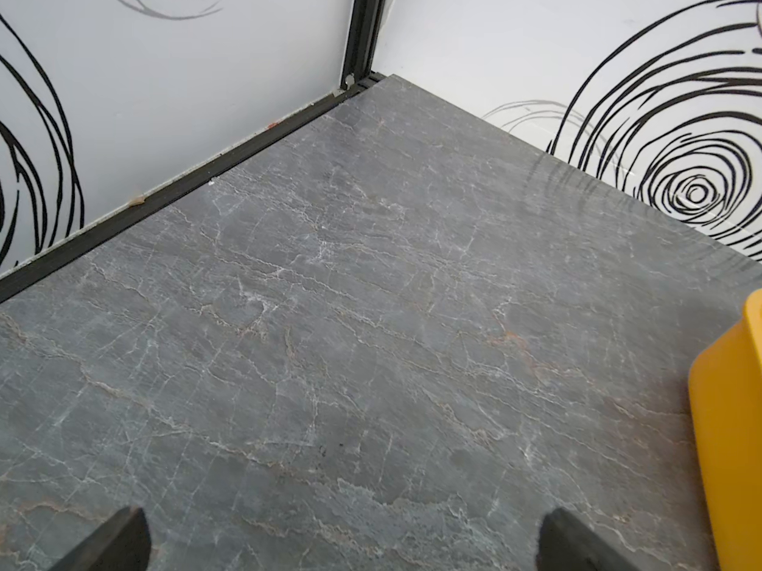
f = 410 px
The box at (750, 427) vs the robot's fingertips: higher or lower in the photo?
The box at (750, 427) is higher in the photo.
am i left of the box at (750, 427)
Yes.
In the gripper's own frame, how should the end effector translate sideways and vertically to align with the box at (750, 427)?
It's 22.1 cm to the right and 7.4 cm down.
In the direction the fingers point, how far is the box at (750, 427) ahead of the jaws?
Close to 10.3 cm.
